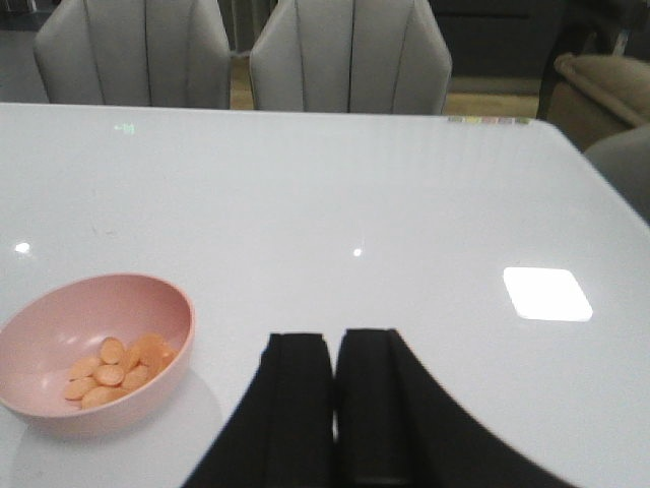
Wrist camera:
The lateral shift required before the jaws line up with the bowl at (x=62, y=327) is 196 mm to the left.
Along where the gripper points, the separation between its tips and the bowl is 224 mm.
